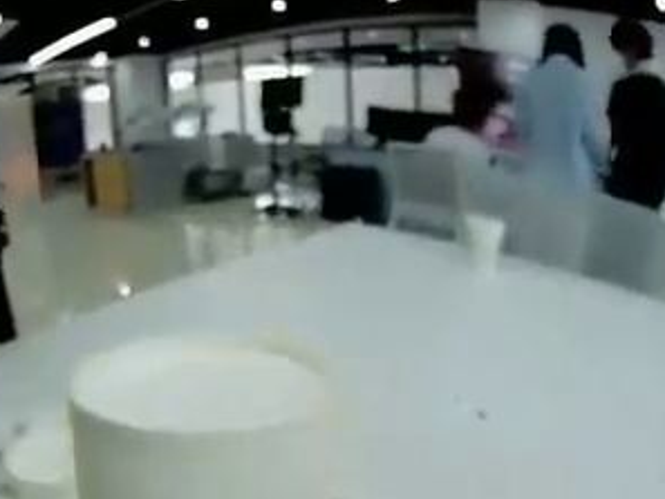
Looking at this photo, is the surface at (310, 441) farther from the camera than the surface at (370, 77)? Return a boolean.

false

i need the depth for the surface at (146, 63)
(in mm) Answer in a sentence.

Its depth is about 5828 mm.

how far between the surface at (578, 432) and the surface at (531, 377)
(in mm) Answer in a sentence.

That's roughly 107 mm.

